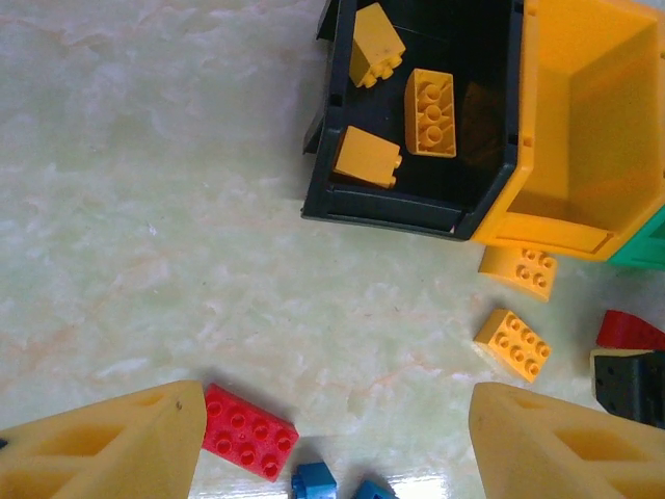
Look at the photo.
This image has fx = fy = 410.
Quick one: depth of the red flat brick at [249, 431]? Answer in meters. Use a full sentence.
The red flat brick at [249, 431] sits 0.248 metres from the camera.
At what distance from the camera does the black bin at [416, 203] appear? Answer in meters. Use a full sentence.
The black bin at [416, 203] lies at roughly 0.264 metres from the camera.
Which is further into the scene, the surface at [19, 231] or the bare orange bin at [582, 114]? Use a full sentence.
Of the two, the surface at [19, 231] and the bare orange bin at [582, 114], the farther is the bare orange bin at [582, 114].
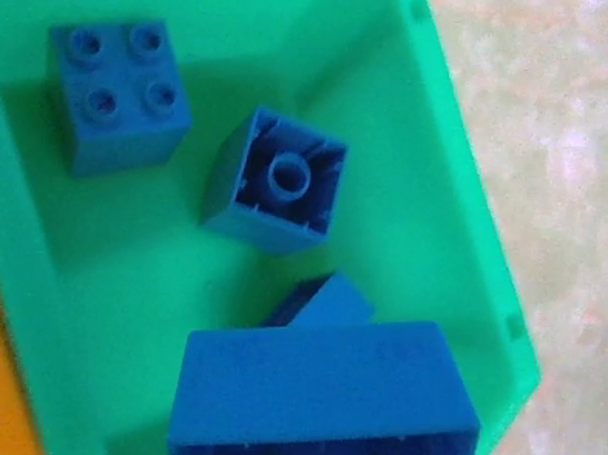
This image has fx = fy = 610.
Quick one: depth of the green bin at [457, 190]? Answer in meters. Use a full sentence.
The green bin at [457, 190] sits 0.161 metres from the camera.
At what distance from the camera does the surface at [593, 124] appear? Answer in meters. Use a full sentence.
The surface at [593, 124] lies at roughly 0.298 metres from the camera.
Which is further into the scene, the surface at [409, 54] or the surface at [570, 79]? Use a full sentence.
Of the two, the surface at [409, 54] and the surface at [570, 79], the farther is the surface at [570, 79].
